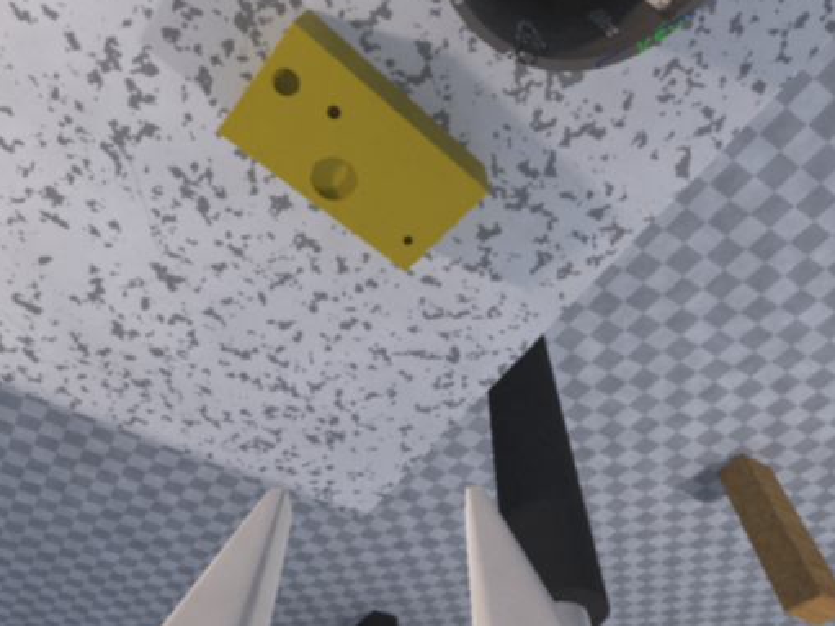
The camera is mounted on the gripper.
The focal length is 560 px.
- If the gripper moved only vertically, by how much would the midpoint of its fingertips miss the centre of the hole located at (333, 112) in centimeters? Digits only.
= 4
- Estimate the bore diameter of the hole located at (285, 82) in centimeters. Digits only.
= 1
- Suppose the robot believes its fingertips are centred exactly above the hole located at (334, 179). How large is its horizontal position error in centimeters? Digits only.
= 4
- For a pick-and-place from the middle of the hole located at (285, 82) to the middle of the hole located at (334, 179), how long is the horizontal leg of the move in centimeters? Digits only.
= 5
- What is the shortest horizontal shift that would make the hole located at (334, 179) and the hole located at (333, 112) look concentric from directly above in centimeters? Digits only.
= 3
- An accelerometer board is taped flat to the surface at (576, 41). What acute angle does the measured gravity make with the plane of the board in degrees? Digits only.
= 8
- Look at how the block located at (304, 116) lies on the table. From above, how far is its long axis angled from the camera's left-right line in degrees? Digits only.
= 41
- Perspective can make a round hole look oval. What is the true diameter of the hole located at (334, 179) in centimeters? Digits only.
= 2
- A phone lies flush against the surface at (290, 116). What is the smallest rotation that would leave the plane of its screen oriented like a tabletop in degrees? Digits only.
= 0
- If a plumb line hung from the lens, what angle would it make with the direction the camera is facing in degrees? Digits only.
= 37
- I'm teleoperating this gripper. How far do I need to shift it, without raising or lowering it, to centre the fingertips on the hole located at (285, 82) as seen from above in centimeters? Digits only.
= 6
